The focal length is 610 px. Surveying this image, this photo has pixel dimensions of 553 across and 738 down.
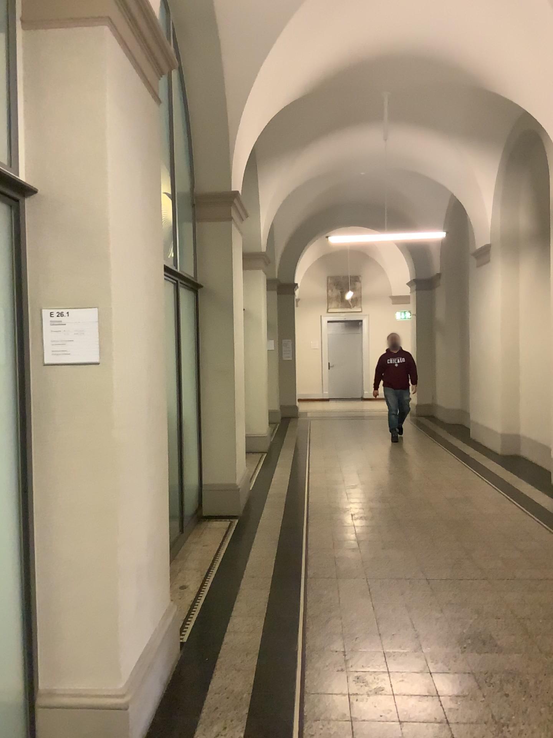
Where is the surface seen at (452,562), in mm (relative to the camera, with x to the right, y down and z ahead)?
(1263, 1436, 4375)

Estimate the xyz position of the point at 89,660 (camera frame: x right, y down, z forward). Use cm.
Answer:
(-71, 114, 233)

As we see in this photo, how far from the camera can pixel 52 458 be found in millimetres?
2318

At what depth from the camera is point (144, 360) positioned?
2775 mm

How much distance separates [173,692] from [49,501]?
3.82ft

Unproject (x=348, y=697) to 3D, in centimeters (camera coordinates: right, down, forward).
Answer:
(33, 150, 273)

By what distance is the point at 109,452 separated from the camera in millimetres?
2299

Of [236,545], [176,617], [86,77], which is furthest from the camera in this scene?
[236,545]

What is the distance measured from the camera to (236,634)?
10.9 feet

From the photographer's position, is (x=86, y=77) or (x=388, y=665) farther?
(x=388, y=665)

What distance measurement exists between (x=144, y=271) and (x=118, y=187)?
1.66 feet

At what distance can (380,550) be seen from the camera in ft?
15.2

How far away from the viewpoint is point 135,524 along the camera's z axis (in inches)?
103

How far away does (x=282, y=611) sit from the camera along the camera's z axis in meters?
3.60

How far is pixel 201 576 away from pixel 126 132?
2.86 m

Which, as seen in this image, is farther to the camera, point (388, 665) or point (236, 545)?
point (236, 545)

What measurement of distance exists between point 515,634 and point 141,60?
11.2ft

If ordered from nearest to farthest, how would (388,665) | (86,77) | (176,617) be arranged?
(86,77)
(388,665)
(176,617)

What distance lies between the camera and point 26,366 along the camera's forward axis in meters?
2.29

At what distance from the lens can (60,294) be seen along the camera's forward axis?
230 centimetres

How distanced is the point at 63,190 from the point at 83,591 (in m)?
1.51

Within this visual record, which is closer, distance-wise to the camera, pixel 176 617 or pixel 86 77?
pixel 86 77

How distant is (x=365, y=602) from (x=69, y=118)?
306cm
